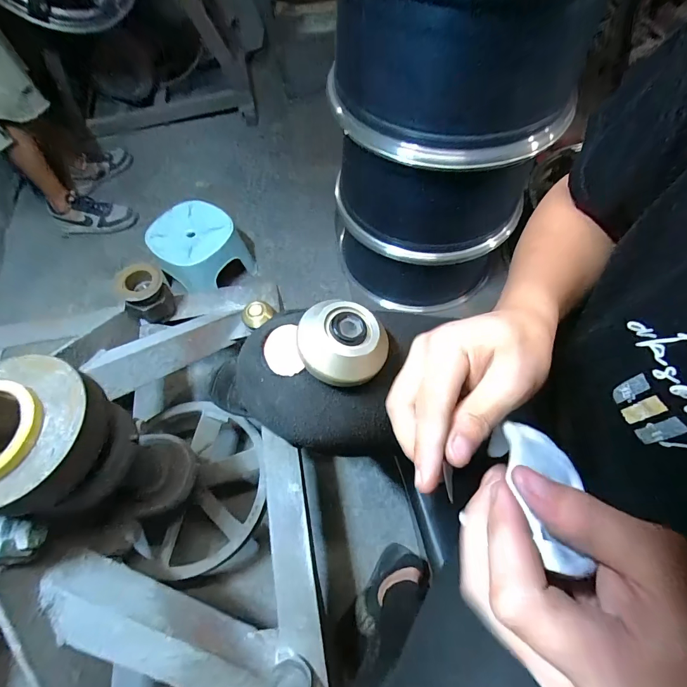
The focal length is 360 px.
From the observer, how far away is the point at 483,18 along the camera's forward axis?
49.4cm

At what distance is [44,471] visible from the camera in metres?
0.32

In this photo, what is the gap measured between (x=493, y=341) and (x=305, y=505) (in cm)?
48.1

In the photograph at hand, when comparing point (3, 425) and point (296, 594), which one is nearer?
point (3, 425)

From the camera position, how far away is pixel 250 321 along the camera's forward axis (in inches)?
27.66

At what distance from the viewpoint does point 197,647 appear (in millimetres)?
463

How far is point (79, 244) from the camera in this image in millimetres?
1158

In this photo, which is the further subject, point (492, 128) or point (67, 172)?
point (67, 172)

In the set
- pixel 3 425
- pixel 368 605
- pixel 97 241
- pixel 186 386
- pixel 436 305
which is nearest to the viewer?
pixel 3 425

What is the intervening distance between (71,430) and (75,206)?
43.66 inches

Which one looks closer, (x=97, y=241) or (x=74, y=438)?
(x=74, y=438)

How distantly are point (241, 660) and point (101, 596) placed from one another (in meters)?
0.20

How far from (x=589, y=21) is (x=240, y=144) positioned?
1.11 metres

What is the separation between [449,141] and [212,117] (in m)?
1.13

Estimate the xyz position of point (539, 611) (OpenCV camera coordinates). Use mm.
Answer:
(65, 89, 121)

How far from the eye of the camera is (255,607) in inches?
30.28

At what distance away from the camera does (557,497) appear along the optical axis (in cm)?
15.0

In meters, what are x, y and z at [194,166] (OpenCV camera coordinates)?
(-0.536, -0.637, 1.293)

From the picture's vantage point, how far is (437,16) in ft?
1.60

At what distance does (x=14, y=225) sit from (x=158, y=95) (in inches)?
25.97

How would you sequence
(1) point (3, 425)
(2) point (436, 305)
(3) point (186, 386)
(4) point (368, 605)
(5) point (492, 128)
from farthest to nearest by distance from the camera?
(2) point (436, 305) → (3) point (186, 386) → (4) point (368, 605) → (5) point (492, 128) → (1) point (3, 425)

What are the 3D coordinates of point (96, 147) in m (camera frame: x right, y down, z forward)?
(-0.847, -0.672, 1.226)

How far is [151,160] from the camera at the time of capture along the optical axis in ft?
4.19
